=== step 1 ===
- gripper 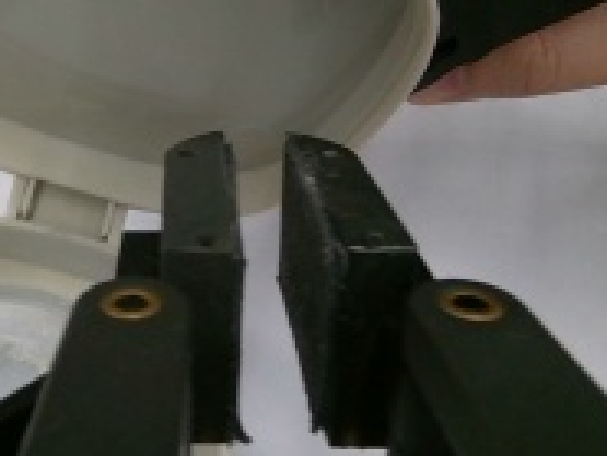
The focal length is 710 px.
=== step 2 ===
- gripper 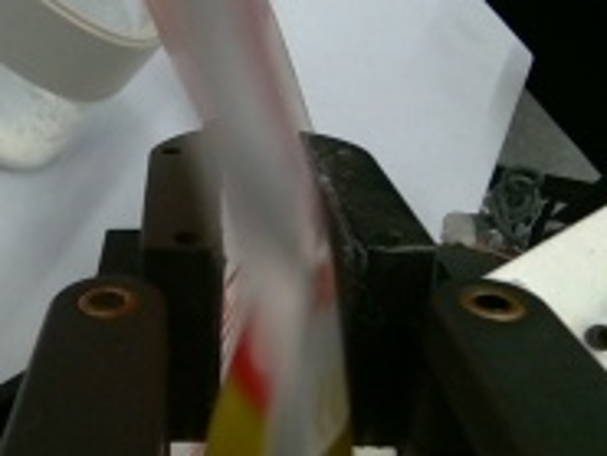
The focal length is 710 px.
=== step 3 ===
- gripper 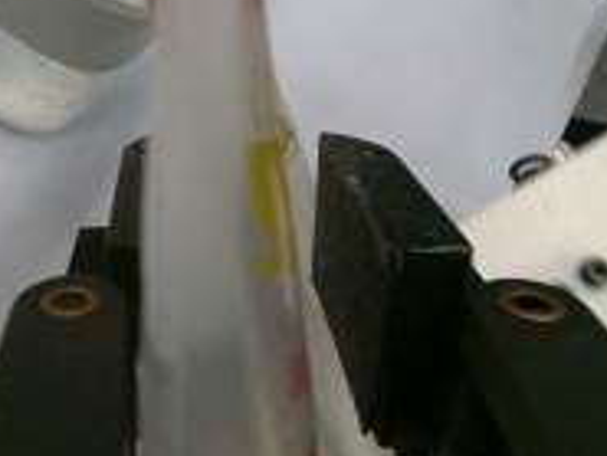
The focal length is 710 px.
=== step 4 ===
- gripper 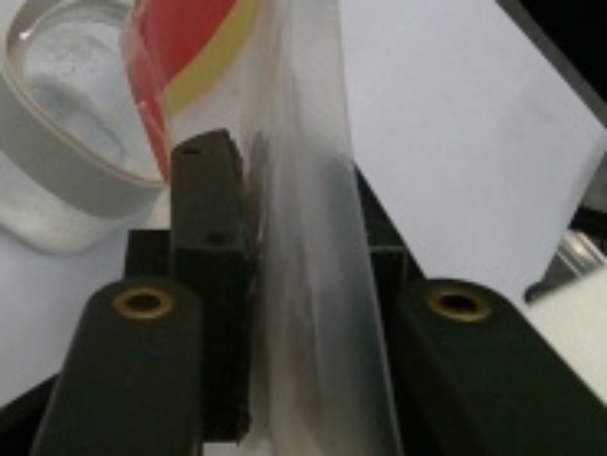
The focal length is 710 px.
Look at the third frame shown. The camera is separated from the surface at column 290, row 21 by 333 mm.
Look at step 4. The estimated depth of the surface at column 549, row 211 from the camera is 470 mm.
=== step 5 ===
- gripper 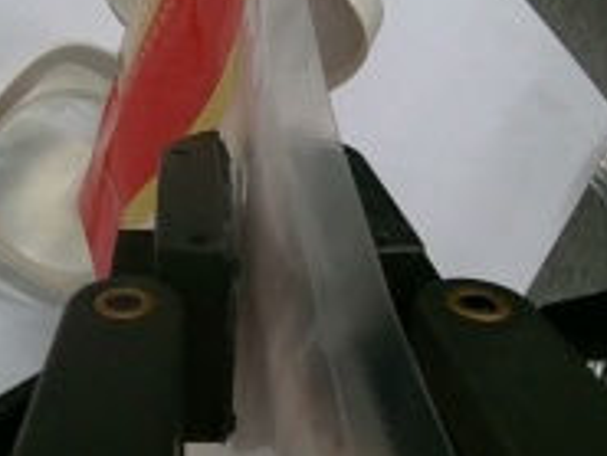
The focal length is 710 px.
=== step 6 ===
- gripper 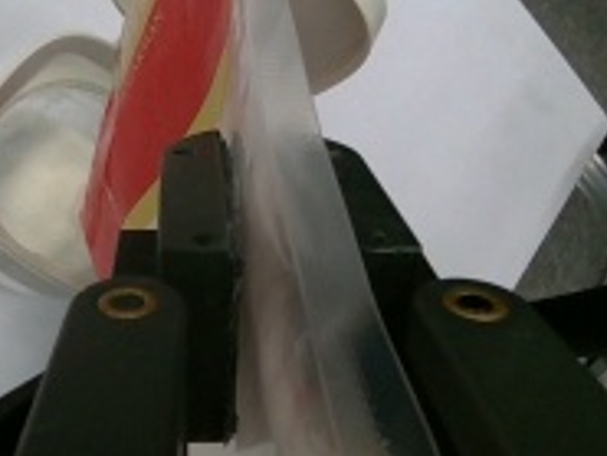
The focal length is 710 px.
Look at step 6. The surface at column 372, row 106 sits 403 mm from the camera.
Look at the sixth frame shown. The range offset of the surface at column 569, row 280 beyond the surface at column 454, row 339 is 1469 mm.
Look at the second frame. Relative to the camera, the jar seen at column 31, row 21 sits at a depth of 184 mm.
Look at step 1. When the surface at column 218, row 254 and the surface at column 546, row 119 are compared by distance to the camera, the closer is the surface at column 218, row 254.
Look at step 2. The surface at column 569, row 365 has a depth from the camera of 69 mm.
